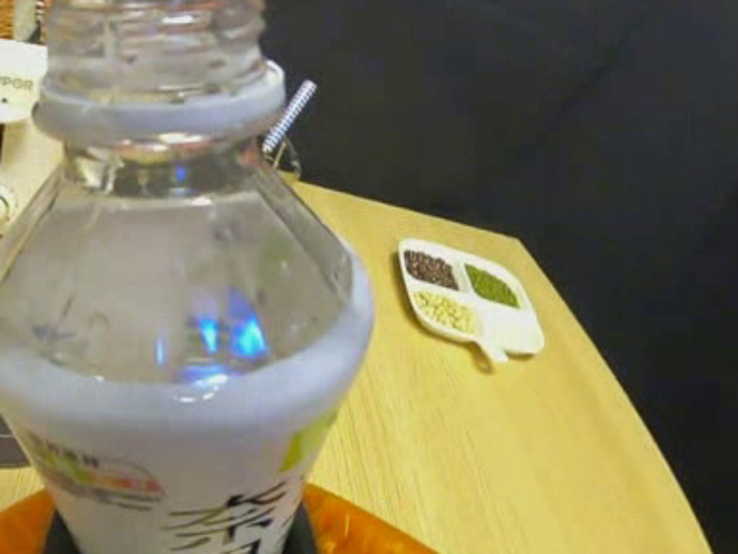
(1) From the camera, how far is the point at (x=23, y=121)?
Solution: I'd say 14.2 inches.
(2) In this image, is the bottle seen at (x=169, y=323) over 5 inches away from the camera? (Y/N)
Solution: N
(3) Is the camera more than 20 inches away from the point at (x=629, y=68)? (Y/N)
Solution: Y
(4) What is the depth value of the point at (x=639, y=328)?
Solution: Looks like 39.0 inches.
(5) The point at (x=374, y=92) or the point at (x=140, y=512): which one is farther away from the camera?
Solution: It would be the point at (x=374, y=92).
(6) Tell me how far into the scene the point at (x=420, y=196) sits, measured from the camera.
Solution: Around 31.1 inches.
(7) Depth reading at the point at (x=361, y=179)?
Solution: It's 29.8 inches away.
